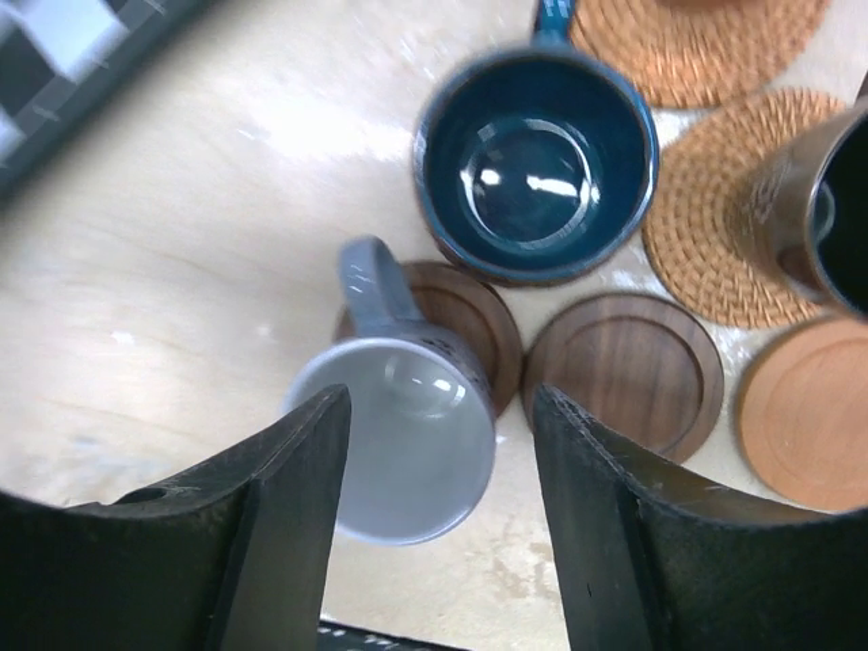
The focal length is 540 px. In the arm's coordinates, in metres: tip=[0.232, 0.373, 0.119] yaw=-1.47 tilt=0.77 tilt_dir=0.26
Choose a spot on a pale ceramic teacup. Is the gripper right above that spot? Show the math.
Pale ceramic teacup: at (421, 457)
Going straight down, the gripper lands at: (466, 359)
Gap right in the image ≈ -0.015 m
Gap up in the image ≈ -0.035 m
Image right, in the arm's axes = (cos(yaw), sin(yaw)) = (cos(-1.47), sin(-1.47)) = (0.101, -0.995)
Image up, in the arm's axes = (-sin(yaw), cos(yaw)) = (0.995, 0.101)
Move = gap right * image right + gap up * image up = -0.015 * (0.101, -0.995) + (-0.035) * (0.995, 0.101) = (-0.036, 0.011) m
New position = tip + move = (0.232, 0.373) + (-0.036, 0.011) = (0.196, 0.384) m
Length of the move = sqrt((-0.036)^2 + 0.011^2) = 0.038 m
Lined up (within 0.02 m)? 0.038 >= 0.02, so no
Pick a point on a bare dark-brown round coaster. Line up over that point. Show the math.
Bare dark-brown round coaster: at (628, 356)
Going straight down, the gripper lands at: (466, 359)
Gap right in the image ≈ 0.068 m
Gap up in the image ≈ -0.002 m
Image right, in the arm's axes = (cos(yaw), sin(yaw)) = (cos(-1.47), sin(-1.47)) = (0.101, -0.995)
Image up, in the arm's axes = (-sin(yaw), cos(yaw)) = (0.995, 0.101)
Move = gap right * image right + gap up * image up = 0.068 * (0.101, -0.995) + (-0.002) * (0.995, 0.101) = (0.005, -0.068) m
New position = tip + move = (0.232, 0.373) + (0.005, -0.068) = (0.237, 0.305) m
Length of the move = sqrt(0.005^2 + (-0.068)^2) = 0.068 m
Lined up before moving (within 0.02 m)? 0.068 >= 0.02, so no
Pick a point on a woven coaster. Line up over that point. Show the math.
Woven coaster: at (697, 224)
Going straight down, the gripper lands at: (466, 359)
Gap right in the image ≈ 0.093 m
Gap up in the image ≈ 0.056 m
Image right, in the arm's axes = (cos(yaw), sin(yaw)) = (cos(-1.47), sin(-1.47)) = (0.101, -0.995)
Image up, in the arm's axes = (-sin(yaw), cos(yaw)) = (0.995, 0.101)
Move = gap right * image right + gap up * image up = 0.093 * (0.101, -0.995) + 0.056 * (0.995, 0.101) = (0.065, -0.087) m
New position = tip + move = (0.232, 0.373) + (0.065, -0.087) = (0.297, 0.286) m
Length of the move = sqrt(0.065^2 + (-0.087)^2) = 0.109 m
Lined up before moving (within 0.02 m)? 0.109 >= 0.02, so no
